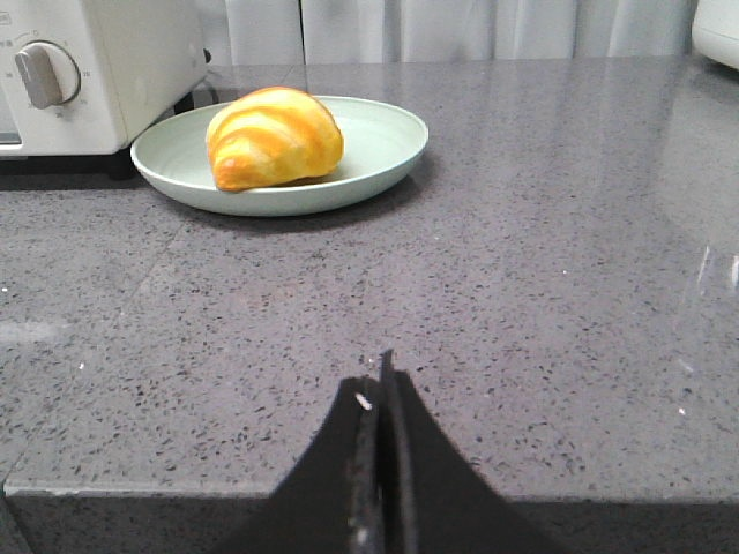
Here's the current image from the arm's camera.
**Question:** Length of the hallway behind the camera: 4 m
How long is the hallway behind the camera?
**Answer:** The hallway is 4 m long.

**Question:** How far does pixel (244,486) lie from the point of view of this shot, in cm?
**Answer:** about 17.8 cm

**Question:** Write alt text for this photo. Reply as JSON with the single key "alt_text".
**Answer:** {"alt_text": "A croissant-shaped item on a round plate on a speckled counter, seen from behind a dark gripper"}

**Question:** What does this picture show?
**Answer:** A pale green plate holding a yellow-orange, croissant-shaped item sits on a speckled grey counter beside a white appliance with a knob, with a dark gripper in the foreground.

